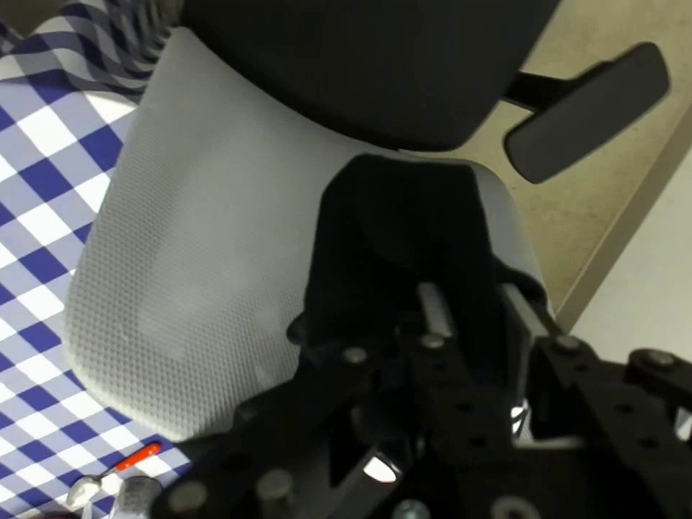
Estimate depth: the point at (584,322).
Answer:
The point at (584,322) sits about 81.1 in away.
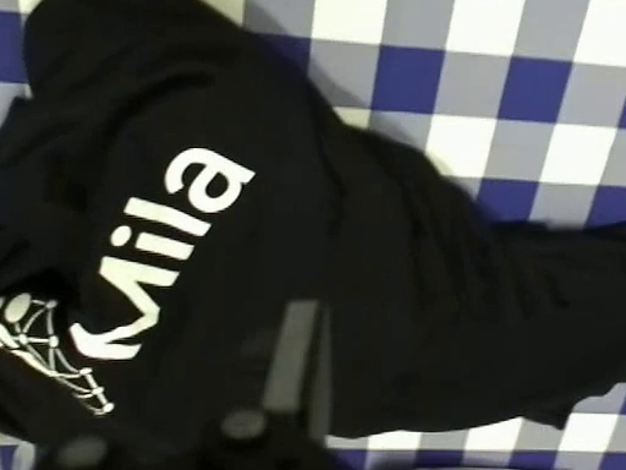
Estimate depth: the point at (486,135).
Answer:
The point at (486,135) sits about 22.3 in away.
